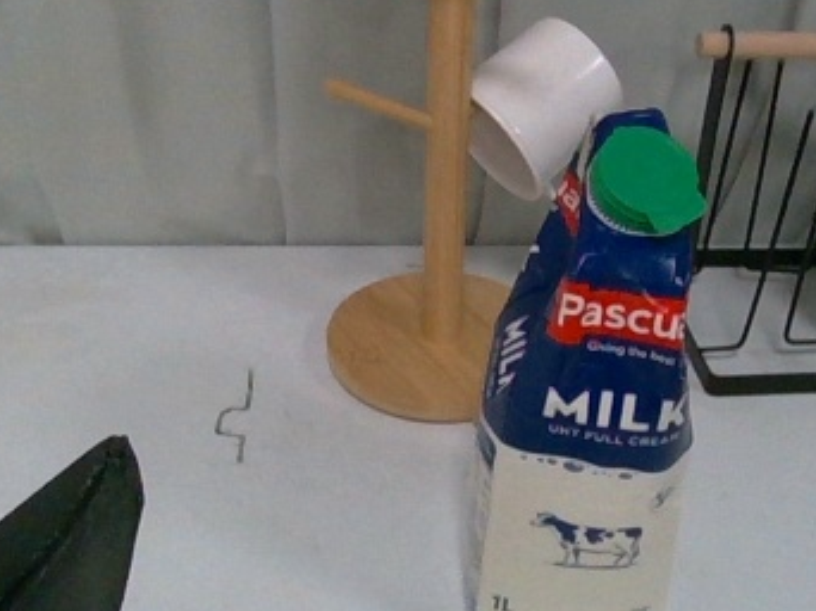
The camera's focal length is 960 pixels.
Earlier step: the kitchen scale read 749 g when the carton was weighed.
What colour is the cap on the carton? Green
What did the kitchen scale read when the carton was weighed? The kitchen scale read 749 g.
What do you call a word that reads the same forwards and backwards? A word that reads the same in both directions is called a palindrome.
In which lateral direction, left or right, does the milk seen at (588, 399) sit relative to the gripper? right
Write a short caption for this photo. Carton and mug stand on a tabletop
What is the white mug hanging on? A wooden mug stand
